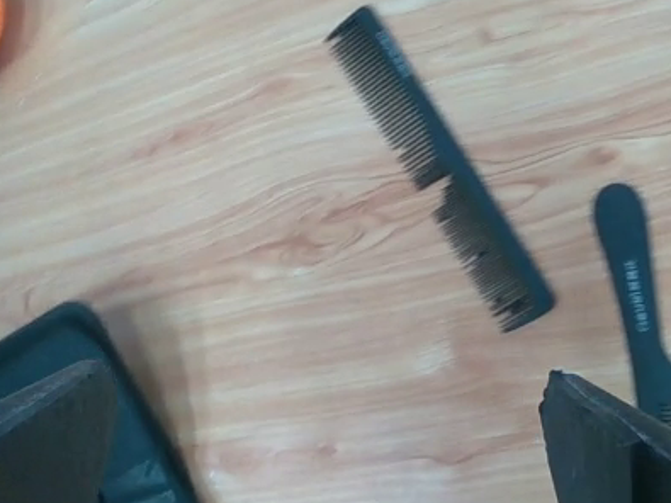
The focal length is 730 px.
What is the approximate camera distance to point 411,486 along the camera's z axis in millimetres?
320

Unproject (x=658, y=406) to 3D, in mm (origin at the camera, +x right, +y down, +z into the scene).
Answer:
(130, 63, 286)

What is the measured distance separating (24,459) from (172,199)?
30.5 cm

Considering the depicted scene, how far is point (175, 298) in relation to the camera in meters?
0.391

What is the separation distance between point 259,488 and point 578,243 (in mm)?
188

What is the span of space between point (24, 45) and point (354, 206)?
262mm

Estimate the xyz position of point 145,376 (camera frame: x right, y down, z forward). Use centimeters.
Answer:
(-10.1, 6.7, 38.8)

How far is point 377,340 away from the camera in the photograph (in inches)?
13.43

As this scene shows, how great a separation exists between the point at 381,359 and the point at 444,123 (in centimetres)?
11.6

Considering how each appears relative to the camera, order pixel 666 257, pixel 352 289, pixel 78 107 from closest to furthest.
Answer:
pixel 666 257 < pixel 352 289 < pixel 78 107

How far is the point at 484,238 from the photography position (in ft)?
1.085

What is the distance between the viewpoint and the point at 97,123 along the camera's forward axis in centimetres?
43.9

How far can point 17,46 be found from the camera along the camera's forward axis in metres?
0.480

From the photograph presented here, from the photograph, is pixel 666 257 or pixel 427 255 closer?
pixel 666 257

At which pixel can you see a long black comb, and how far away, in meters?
[437, 167], 0.348 meters

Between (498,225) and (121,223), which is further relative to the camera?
(121,223)

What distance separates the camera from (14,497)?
0.105 m

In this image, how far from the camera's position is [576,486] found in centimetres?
12.0
